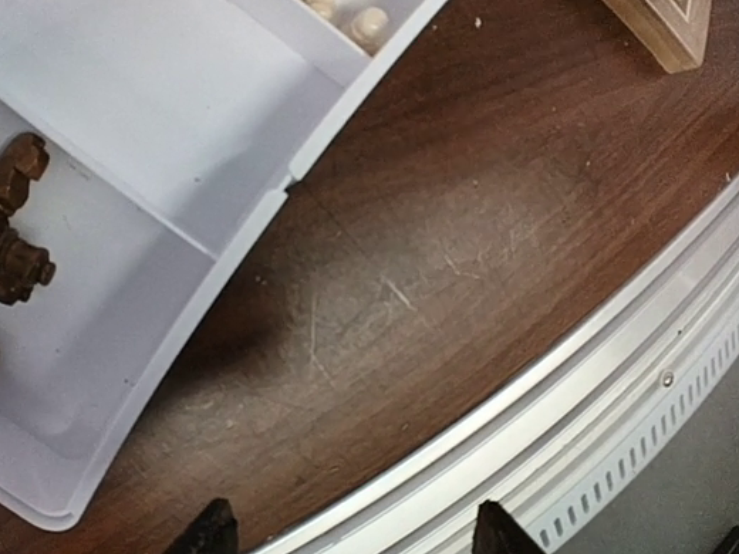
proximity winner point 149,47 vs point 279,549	Point 149,47
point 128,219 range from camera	150 mm
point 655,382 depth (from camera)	259 mm
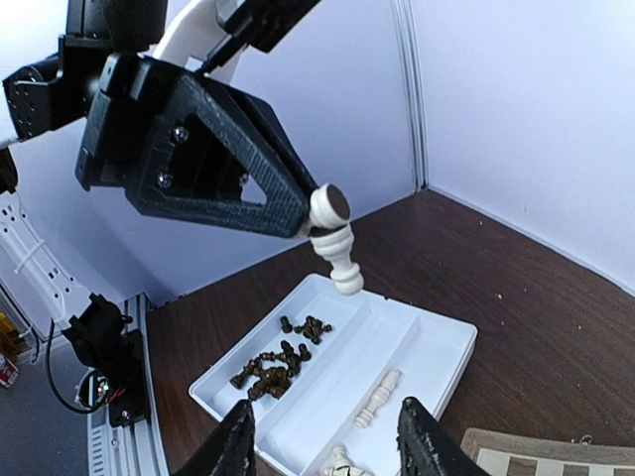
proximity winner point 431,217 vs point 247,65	Point 247,65
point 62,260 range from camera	530 mm
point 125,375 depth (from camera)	425 mm
